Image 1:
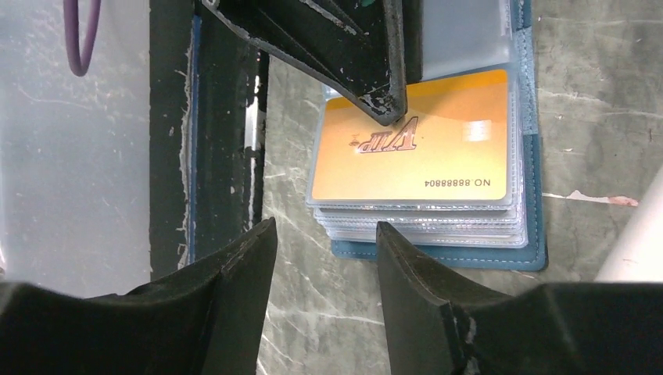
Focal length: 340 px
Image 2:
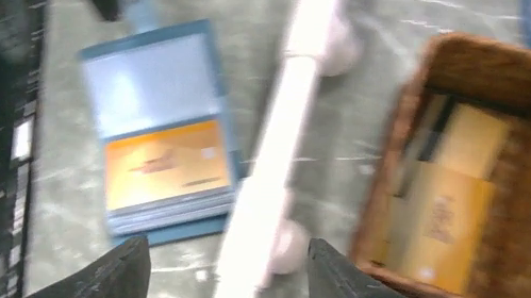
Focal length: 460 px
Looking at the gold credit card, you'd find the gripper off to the right in this shot.
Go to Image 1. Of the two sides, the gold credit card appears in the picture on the right.
